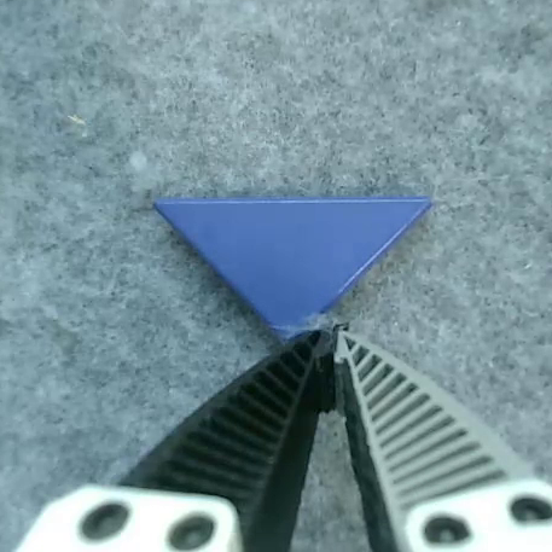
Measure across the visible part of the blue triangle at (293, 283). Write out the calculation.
Physical size ≈ 3.0 cm
Edges: (292, 198), (294, 334)
Size in the image = √((294 − 292)² + (334 − 198)²) = 136 px
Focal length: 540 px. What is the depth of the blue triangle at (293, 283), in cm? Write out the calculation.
Distance from the camera = focal length × physical size ÷ size in the image = 540 × 3.0 ÷ 136 = 11.9 cm
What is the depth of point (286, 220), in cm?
12.1
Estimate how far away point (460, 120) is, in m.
0.13
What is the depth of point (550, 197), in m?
0.12
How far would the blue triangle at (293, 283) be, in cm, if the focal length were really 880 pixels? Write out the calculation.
Distance from the camera = focal length × physical size ÷ size in the image = 880 × 3.0 ÷ 136 = 19.4 cm
